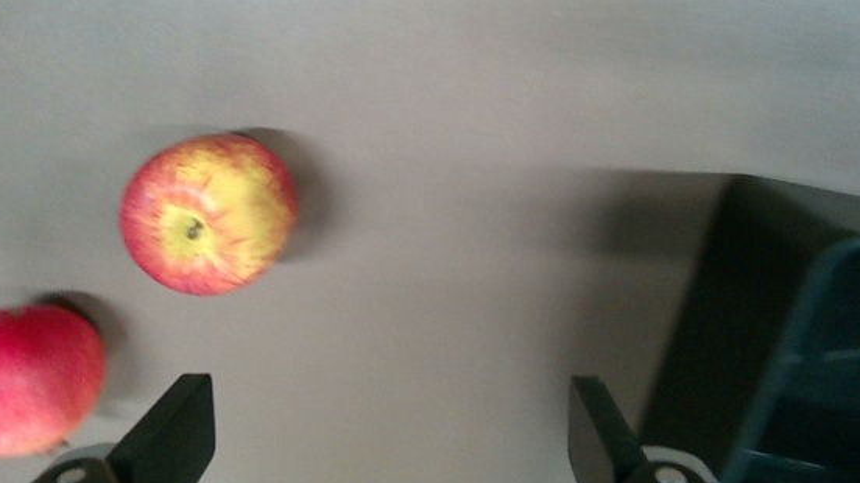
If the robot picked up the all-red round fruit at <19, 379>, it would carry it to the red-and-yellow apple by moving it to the right in the frame.
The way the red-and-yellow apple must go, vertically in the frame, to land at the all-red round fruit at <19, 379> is down.
